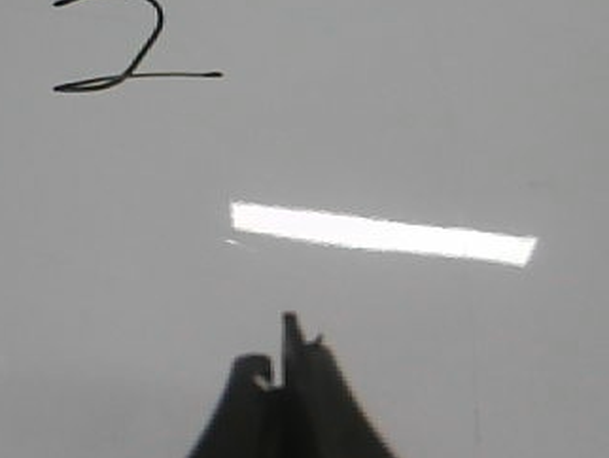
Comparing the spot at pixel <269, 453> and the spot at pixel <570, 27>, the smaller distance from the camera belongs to the spot at pixel <269, 453>.
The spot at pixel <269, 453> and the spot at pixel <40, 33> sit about 33.2 centimeters from each other.
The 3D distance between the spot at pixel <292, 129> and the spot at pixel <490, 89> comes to 8.3 centimeters.
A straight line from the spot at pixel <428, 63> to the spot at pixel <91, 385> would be 18.8 centimeters long.
